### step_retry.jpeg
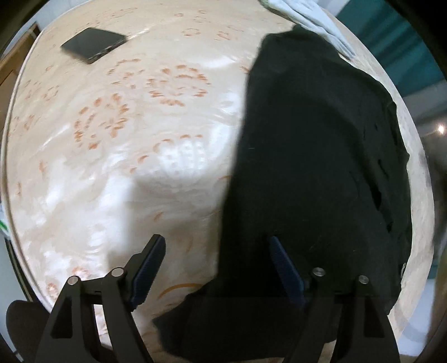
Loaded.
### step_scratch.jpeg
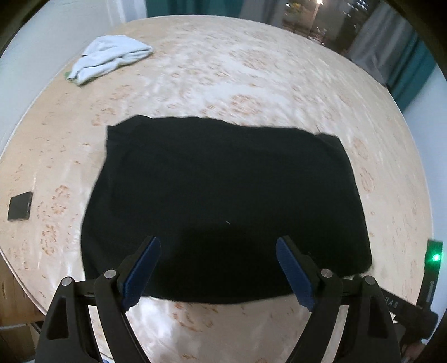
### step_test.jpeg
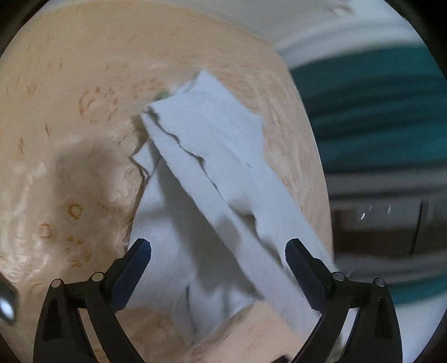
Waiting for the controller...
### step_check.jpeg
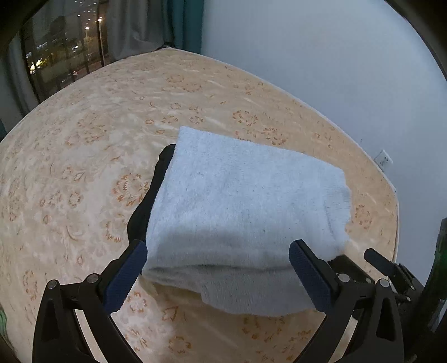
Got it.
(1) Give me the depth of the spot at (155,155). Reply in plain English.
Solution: Depth: 34.6 cm.
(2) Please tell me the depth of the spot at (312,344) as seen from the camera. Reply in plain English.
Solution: Depth: 4.3 cm.
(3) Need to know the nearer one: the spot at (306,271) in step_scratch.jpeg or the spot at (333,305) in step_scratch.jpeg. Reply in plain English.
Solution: Going with the spot at (333,305) in step_scratch.jpeg.
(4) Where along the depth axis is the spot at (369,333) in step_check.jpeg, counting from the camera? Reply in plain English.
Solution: About 4.2 cm from the camera.
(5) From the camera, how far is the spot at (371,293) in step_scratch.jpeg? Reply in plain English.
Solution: The spot at (371,293) in step_scratch.jpeg sits about 5.4 cm away.
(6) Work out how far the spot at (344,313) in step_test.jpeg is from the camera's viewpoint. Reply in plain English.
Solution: Close to 5.1 cm.
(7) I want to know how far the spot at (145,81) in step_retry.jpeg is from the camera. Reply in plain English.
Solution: The camera is 18.3 cm from the spot at (145,81) in step_retry.jpeg.
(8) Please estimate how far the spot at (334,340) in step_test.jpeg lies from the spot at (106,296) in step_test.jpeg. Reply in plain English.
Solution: It comes to 7.7 cm.
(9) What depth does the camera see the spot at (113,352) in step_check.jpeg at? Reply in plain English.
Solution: 3.8 cm.
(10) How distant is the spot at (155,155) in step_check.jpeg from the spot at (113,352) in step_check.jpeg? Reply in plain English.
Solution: Close to 33.9 cm.
